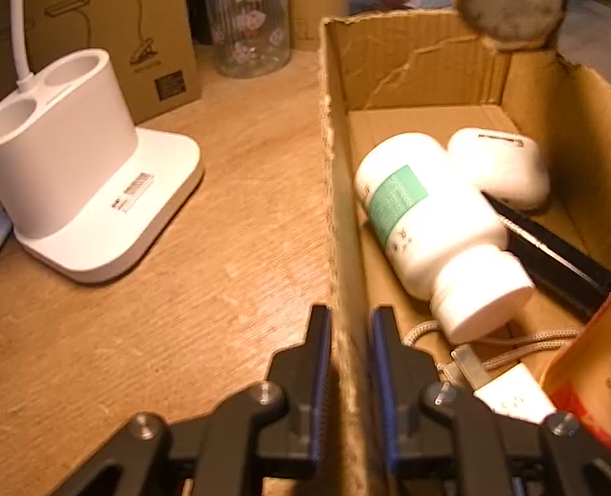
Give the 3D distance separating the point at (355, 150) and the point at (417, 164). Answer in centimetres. 8.0 cm
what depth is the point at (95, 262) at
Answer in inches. 6.3 in
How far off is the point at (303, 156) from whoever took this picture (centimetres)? 21.7 cm
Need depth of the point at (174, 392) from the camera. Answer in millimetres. 136 mm
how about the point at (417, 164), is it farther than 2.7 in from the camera yes
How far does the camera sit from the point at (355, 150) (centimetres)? 21.0 cm
